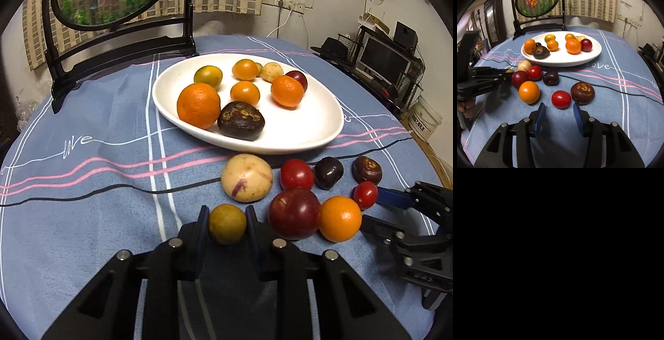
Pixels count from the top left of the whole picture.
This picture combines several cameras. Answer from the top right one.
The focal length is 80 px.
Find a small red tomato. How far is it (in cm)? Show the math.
Location: (561, 99)
Edge pixels: (551, 99), (571, 99)
Apparent size = 571 - 551 = 20 px
True size: about 3.0 cm
Depth = focal length * true size / apparent size = 80 * 3.0 / 20 = 12.0 cm
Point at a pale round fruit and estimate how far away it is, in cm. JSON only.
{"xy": [524, 66], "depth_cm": 17.0}
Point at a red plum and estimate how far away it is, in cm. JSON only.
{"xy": [519, 79], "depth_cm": 13.5}
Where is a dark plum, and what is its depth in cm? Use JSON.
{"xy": [551, 78], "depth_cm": 14.5}
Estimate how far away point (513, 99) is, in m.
0.140
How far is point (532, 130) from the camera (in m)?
0.064
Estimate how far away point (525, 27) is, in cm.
42.0
